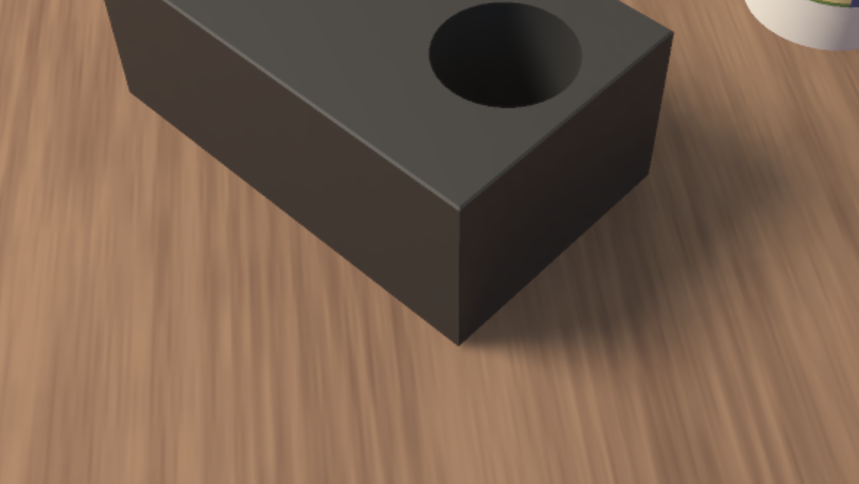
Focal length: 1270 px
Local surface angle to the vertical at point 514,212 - 0°
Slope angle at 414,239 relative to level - 90°
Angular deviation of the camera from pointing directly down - 38°
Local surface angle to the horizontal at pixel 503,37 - 90°
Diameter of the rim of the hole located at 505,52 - 3.2 cm
